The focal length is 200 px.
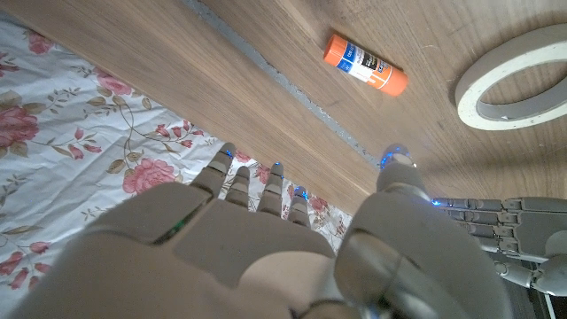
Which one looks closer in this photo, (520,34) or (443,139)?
(520,34)

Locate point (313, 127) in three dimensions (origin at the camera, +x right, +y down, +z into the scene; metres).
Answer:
(0.049, -0.068, 0.373)

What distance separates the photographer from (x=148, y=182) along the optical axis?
0.384 m

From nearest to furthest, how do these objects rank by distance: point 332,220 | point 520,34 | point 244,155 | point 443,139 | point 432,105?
point 520,34
point 432,105
point 443,139
point 244,155
point 332,220

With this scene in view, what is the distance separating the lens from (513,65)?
7.56 inches

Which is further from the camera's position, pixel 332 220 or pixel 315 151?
pixel 332 220

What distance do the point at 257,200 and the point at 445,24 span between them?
44.7cm

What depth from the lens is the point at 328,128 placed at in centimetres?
36.6

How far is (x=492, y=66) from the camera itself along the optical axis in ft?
0.660

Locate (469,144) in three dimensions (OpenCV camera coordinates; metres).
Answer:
(0.298, -0.033, 0.325)

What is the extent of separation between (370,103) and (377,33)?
0.096 m

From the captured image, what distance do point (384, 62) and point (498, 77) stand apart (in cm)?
11.1

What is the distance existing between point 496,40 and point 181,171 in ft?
1.666

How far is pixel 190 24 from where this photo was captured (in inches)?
10.05

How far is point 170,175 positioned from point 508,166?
2.072 feet

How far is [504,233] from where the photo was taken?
0.299 meters

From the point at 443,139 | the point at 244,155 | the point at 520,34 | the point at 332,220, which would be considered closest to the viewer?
the point at 520,34

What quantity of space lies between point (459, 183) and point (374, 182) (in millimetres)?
167

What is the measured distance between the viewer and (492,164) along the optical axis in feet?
1.150

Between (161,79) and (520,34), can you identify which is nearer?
(520,34)

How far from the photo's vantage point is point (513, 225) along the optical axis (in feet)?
0.970

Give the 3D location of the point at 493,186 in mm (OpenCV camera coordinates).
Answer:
(422, 38, 406)

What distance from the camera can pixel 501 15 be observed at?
183 millimetres
